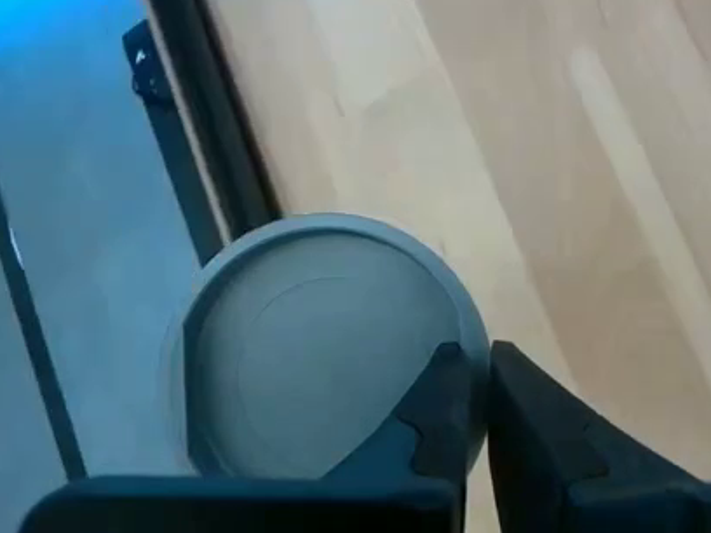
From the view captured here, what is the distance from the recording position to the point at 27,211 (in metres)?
1.633

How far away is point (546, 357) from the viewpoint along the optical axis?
229mm

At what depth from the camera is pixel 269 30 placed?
0.948ft

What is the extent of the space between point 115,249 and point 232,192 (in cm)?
132.3

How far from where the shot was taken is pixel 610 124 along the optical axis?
219 millimetres

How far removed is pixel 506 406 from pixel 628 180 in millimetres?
171

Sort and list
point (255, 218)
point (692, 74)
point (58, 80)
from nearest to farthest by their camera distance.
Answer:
point (692, 74) < point (255, 218) < point (58, 80)

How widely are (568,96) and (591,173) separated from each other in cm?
3.4

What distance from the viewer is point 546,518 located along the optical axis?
63 millimetres

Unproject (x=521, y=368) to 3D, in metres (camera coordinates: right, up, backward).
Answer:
(0.027, -0.017, -0.089)

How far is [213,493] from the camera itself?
0.036 m

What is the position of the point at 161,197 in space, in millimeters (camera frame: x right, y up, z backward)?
(-466, 167, -1432)

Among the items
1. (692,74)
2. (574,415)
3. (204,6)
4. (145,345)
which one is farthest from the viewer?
(145,345)

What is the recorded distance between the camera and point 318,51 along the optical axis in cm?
27.7

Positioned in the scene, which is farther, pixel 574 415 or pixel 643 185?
pixel 643 185

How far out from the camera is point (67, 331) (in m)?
1.564

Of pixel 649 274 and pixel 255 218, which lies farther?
pixel 255 218

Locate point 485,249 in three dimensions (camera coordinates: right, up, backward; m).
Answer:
(0.057, 0.007, -0.241)

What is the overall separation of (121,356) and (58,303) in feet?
0.822

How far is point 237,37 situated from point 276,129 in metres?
0.055

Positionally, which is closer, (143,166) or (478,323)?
(478,323)

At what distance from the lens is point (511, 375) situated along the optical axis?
8.5 cm

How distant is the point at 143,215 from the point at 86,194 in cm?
20.3
